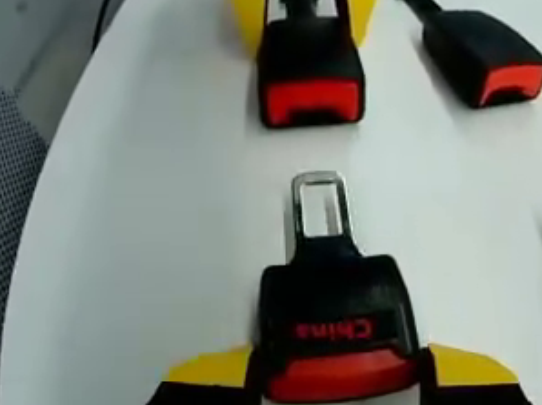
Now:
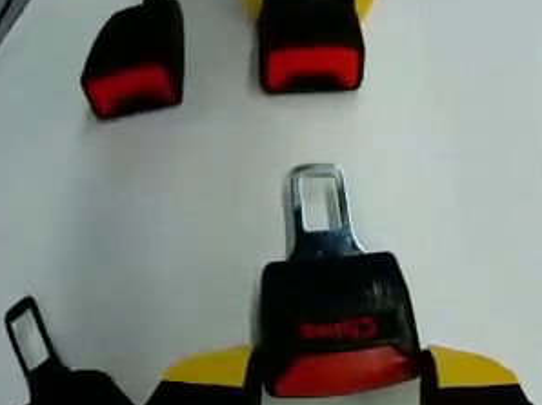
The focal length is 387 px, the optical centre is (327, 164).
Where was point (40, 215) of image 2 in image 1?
[228, 236]
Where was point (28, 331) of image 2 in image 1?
hidden
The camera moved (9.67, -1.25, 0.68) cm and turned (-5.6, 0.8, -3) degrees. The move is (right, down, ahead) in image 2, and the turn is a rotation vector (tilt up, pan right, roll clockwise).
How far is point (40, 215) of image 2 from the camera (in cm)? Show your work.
Same point in image 1: (228, 236)
Lens distortion: too large to triangulate
Depth ≈ 15.2 cm
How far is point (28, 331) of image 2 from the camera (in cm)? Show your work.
Same point in image 1: hidden, so can't triangulate
Depth ≈ 12.2 cm
